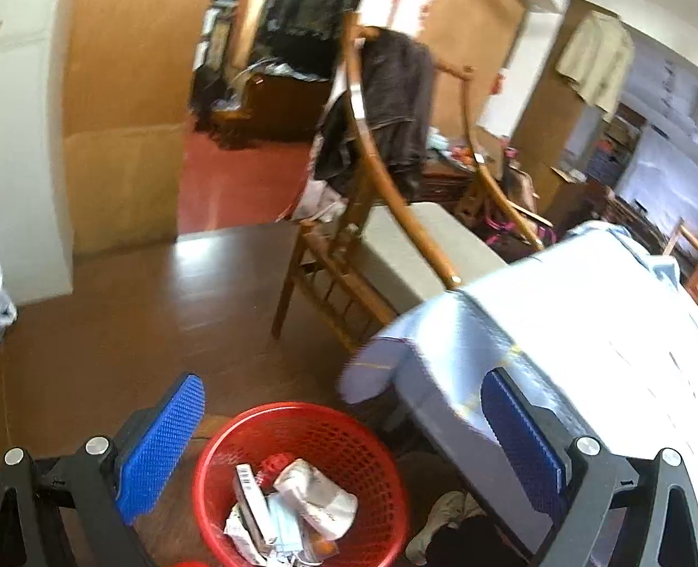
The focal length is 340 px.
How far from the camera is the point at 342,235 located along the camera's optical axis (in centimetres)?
77.4

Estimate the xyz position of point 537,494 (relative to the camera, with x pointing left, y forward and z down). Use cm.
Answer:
(-4.9, 6.6, 5.5)

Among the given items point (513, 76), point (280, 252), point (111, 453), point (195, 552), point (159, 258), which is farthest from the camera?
point (513, 76)

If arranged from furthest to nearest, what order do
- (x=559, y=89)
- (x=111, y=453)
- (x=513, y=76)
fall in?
(x=513, y=76)
(x=559, y=89)
(x=111, y=453)

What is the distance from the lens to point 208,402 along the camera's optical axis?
2.808 ft

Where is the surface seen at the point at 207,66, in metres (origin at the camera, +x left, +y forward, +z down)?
(1.521, 2.930, -2.334)

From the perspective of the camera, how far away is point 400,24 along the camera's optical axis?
134.9 cm

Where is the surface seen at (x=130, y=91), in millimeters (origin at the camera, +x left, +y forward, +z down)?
(801, 921, -700)

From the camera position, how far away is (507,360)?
0.207 meters

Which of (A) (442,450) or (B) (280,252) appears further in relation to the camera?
(B) (280,252)

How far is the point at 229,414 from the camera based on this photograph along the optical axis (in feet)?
2.794

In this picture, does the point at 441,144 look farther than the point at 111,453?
Yes

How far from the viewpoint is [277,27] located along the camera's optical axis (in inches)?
111.10

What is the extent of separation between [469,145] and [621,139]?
5.042 metres

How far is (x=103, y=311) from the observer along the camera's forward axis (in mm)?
934

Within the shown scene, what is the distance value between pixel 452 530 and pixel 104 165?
1651mm

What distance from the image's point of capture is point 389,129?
2.566 ft

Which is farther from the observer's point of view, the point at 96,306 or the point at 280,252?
the point at 280,252

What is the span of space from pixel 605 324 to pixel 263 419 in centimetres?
38.9

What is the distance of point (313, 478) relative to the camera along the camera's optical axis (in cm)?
33.0

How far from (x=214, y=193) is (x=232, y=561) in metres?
2.117

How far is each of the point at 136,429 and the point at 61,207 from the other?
1245mm

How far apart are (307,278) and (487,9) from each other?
2135 mm
